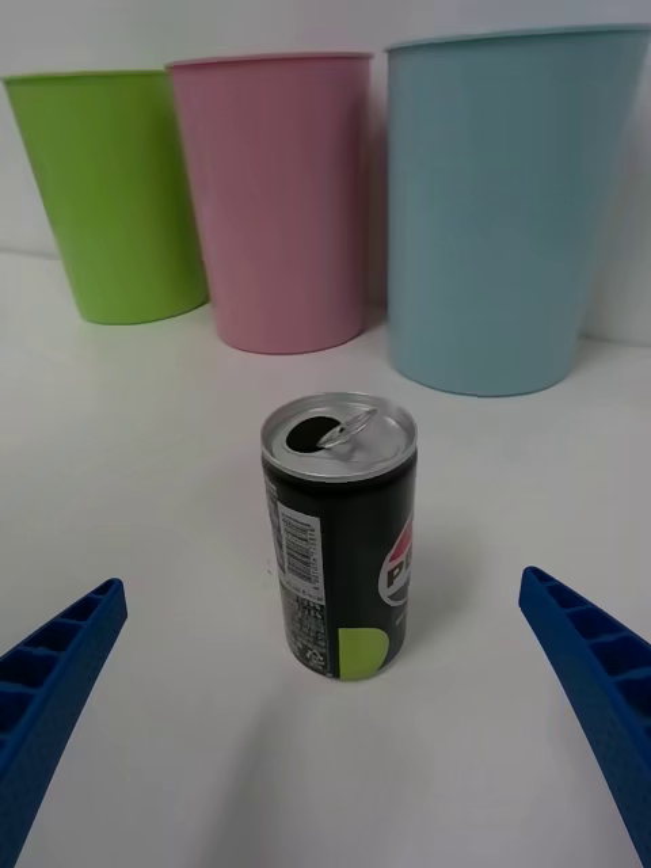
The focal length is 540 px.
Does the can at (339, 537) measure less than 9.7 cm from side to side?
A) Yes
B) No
A) Yes
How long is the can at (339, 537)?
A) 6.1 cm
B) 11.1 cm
B) 11.1 cm
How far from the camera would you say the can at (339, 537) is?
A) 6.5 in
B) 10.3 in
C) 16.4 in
A) 6.5 in
